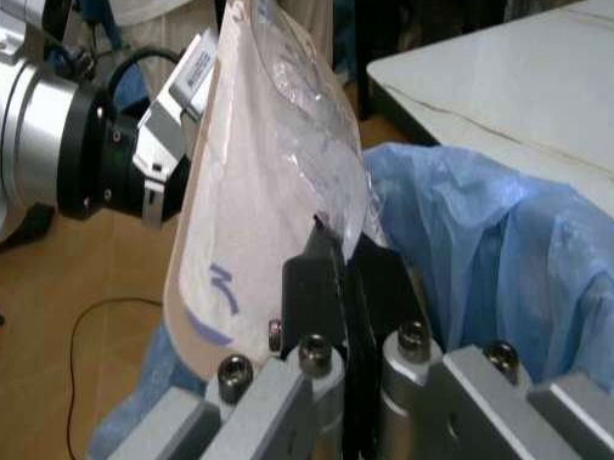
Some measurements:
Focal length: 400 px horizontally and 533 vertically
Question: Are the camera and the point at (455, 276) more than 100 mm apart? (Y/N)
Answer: Y

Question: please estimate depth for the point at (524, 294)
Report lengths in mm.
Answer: 215

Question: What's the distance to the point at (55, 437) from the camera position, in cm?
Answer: 115.1

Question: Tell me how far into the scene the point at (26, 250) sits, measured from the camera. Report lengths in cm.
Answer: 179.3

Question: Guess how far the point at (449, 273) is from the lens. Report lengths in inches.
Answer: 10.0

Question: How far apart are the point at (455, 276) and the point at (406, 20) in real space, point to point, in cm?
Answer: 224.4

